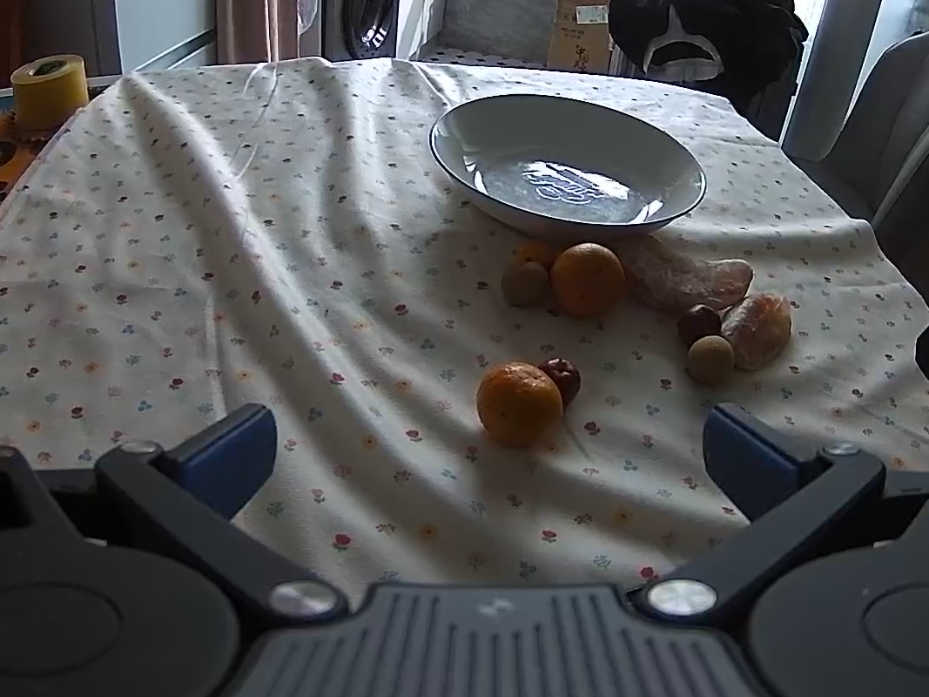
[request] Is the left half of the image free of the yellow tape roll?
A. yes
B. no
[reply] B. no
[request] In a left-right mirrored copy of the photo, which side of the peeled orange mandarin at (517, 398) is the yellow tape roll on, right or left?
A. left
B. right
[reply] B. right
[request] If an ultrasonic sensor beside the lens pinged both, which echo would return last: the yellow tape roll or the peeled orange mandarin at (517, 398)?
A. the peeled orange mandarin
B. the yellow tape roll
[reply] B. the yellow tape roll
